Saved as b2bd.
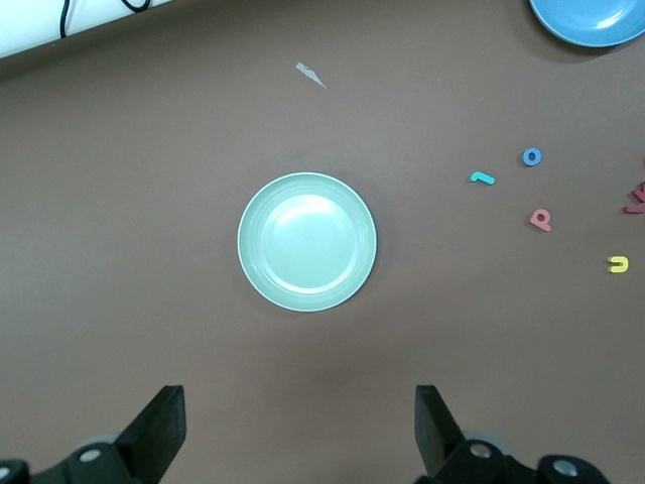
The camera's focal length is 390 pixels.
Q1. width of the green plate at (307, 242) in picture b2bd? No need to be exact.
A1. 20 cm

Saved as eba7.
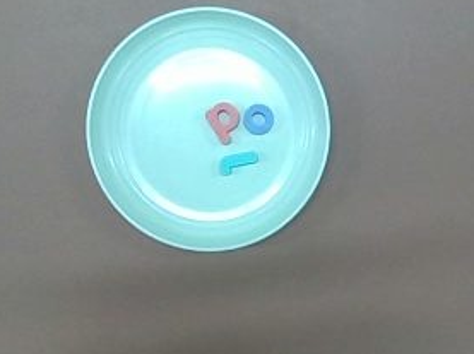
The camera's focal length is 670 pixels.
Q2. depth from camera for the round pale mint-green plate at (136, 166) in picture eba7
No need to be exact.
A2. 56 cm

